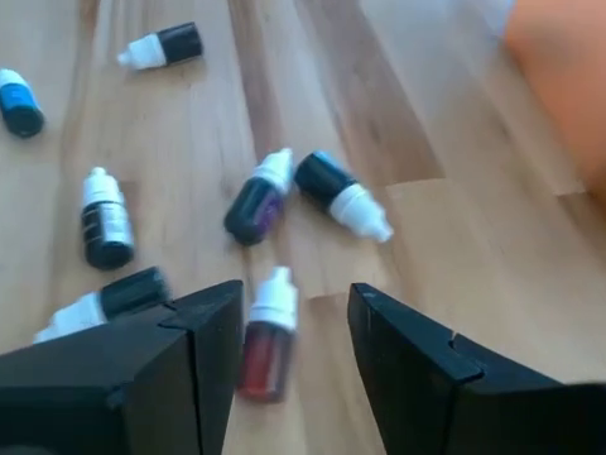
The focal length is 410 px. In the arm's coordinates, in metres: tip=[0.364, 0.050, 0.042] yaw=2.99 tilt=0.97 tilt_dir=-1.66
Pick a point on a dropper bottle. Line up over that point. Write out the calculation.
Dropper bottle: at (273, 311)
Spot straight below the gripper: (303, 358)
Error right in the image ~ -0.010 m
Error up in the image ~ 0.011 m
Image right, in the arm's axes = (cos(yaw), sin(yaw)) = (cos(2.99), sin(2.99)) = (-0.989, 0.151)
Image up, in the arm's axes = (-sin(yaw), cos(yaw)) = (-0.151, -0.989)
Move = error right * image right + error up * image up = -0.010 * (-0.989, 0.151) + 0.011 * (-0.151, -0.989) = (0.008, -0.012) m
New position = tip + move = (0.364, 0.050) + (0.008, -0.012) = (0.372, 0.038) m
Distance to move = sqrt(0.008**2 + (-0.012)**2) = 0.014 m
Lined up before the move (within 0.02 m)? 0.014 < 0.02, so yes
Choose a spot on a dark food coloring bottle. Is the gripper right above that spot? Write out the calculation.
Dark food coloring bottle: at (256, 207)
Spot straight below the gripper: (303, 358)
Error right in the image ~ -0.017 m
Error up in the image ~ 0.055 m
Image right, in the arm's axes = (cos(yaw), sin(yaw)) = (cos(2.99), sin(2.99)) = (-0.989, 0.151)
Image up, in the arm's axes = (-sin(yaw), cos(yaw)) = (-0.151, -0.989)
Move = error right * image right + error up * image up = -0.017 * (-0.989, 0.151) + 0.055 * (-0.151, -0.989) = (0.009, -0.057) m
New position = tip + move = (0.364, 0.050) + (0.009, -0.057) = (0.373, -0.007) m
Distance to move = sqrt(0.009**2 + (-0.057)**2) = 0.058 m
Lined up (within 0.02 m)? 0.058 >= 0.02, so no
